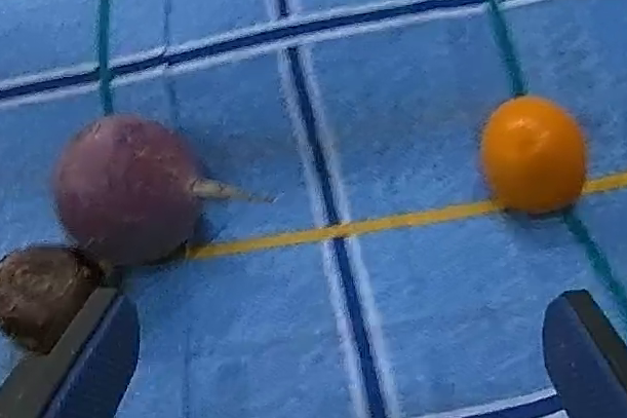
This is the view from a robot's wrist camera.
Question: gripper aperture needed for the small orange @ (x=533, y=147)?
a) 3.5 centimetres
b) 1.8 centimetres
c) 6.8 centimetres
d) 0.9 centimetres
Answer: a

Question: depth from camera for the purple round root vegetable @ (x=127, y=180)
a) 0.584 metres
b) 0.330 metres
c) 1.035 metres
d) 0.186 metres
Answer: d

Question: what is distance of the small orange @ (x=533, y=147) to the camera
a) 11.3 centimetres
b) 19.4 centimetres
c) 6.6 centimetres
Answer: b

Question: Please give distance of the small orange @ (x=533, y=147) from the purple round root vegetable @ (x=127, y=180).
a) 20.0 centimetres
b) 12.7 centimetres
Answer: b

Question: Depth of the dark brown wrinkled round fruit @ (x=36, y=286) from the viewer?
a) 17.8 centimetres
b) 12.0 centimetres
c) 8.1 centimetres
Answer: a

